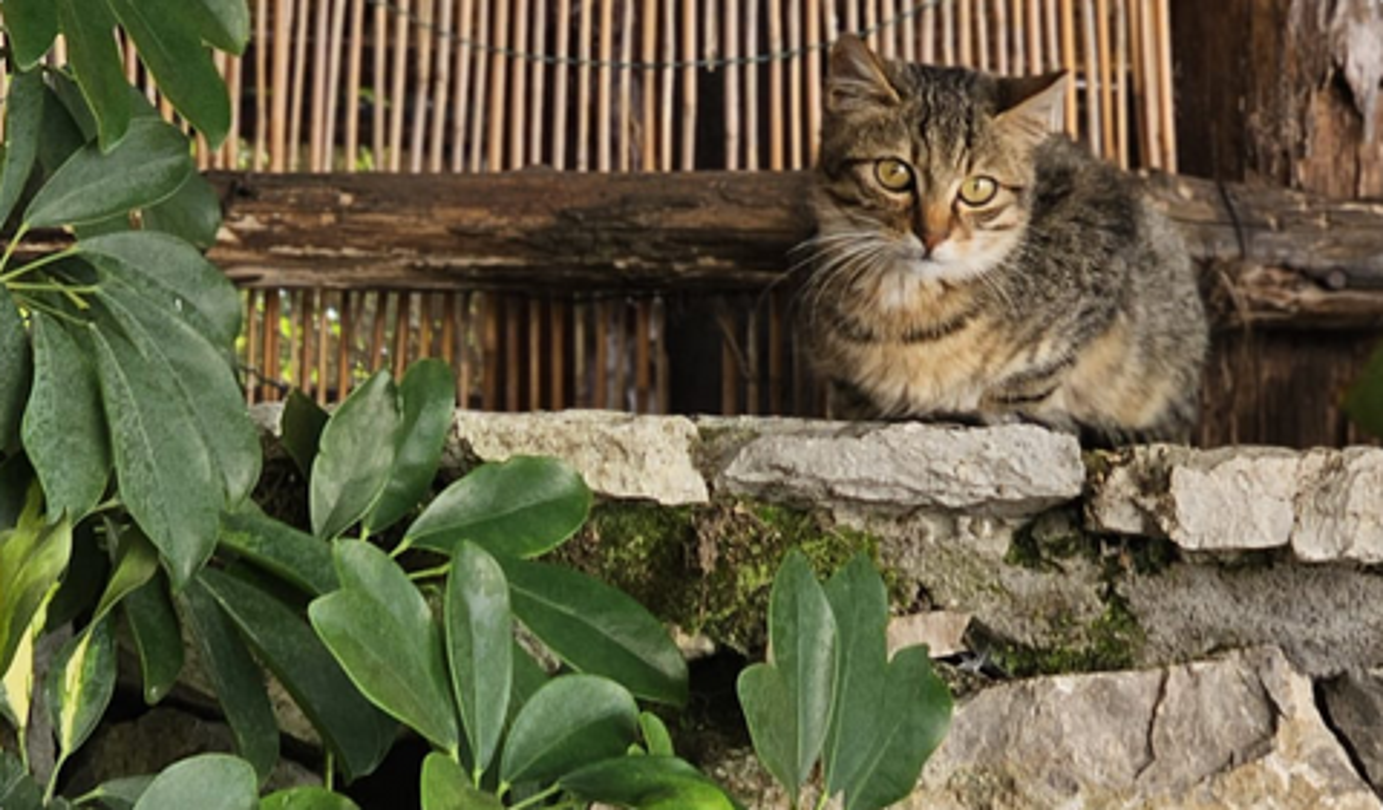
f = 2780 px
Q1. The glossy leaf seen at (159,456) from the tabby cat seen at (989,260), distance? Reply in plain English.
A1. It comes to 0.54 metres.

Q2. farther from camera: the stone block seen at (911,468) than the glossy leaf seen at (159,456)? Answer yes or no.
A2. yes

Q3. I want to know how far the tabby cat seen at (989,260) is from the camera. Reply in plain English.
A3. The depth is 1.50 metres.

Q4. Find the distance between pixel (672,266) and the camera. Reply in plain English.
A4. Its depth is about 1.62 metres.

